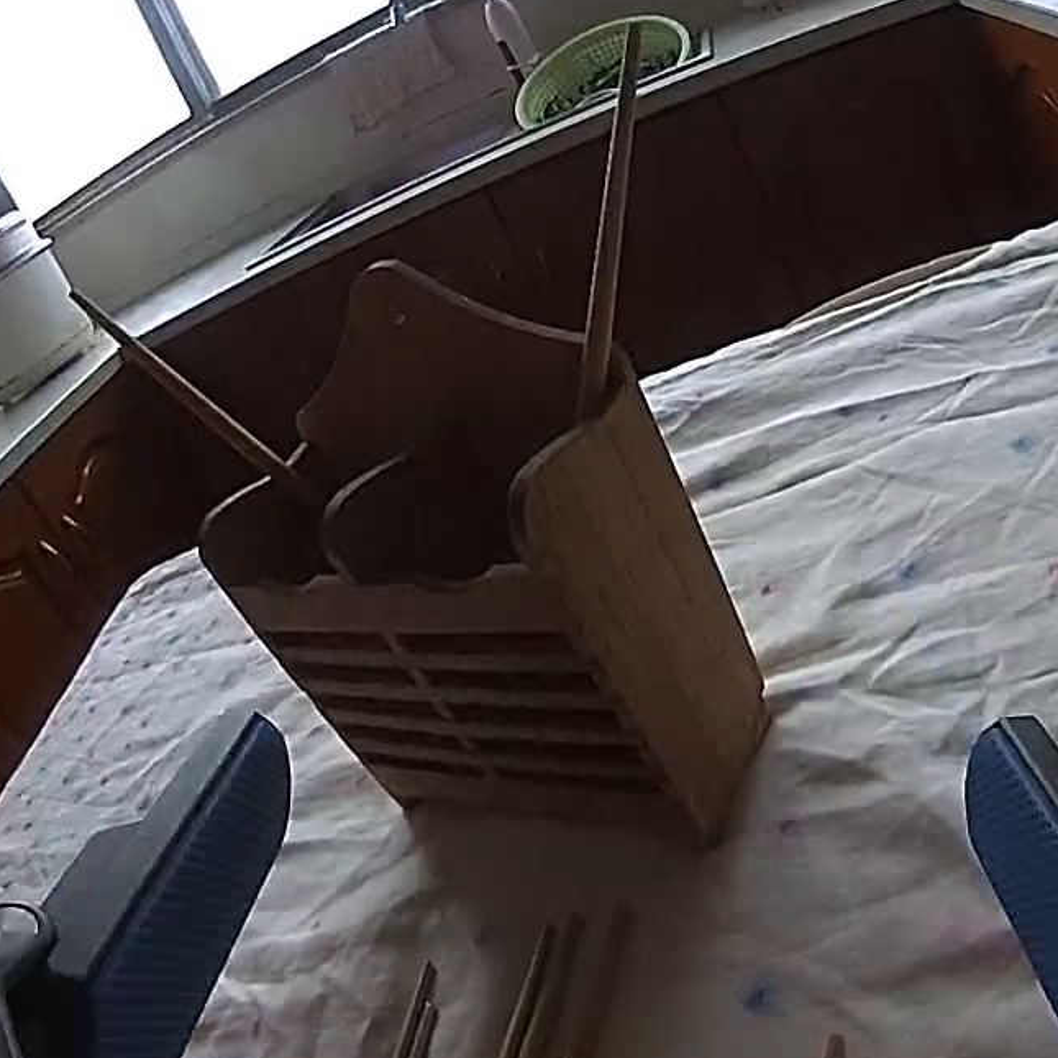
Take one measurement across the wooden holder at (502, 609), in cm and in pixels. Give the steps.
Actual span: about 18.3 cm
Edges: (268, 479), (762, 679)
Span in the image = sqrt((762 - 268)^2 + (679 - 479)^2) = 533 px
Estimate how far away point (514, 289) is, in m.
1.468
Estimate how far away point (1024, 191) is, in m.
1.267
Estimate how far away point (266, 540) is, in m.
0.331
